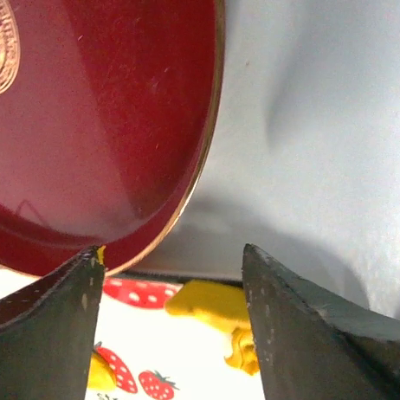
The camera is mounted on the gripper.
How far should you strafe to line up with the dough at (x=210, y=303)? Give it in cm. 1.8 centimeters to the right
